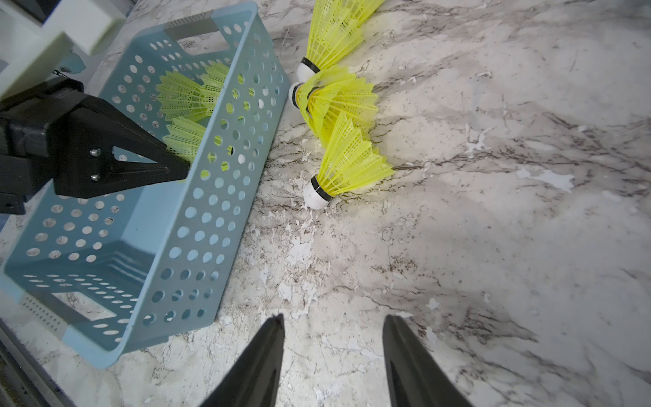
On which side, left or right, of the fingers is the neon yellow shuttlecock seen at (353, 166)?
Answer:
Right, judging by the image.
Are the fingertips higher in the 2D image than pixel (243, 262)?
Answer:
No.
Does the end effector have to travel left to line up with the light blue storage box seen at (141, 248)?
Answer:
Yes.
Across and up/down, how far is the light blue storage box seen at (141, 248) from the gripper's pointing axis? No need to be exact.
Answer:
You'd move 0.23 m left and 0.08 m down.
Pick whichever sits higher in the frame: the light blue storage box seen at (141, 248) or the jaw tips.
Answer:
In the frame, the light blue storage box seen at (141, 248) appears higher than the jaw tips.
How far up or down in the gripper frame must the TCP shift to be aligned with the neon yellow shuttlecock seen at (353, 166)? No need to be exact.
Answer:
0.03 m up.
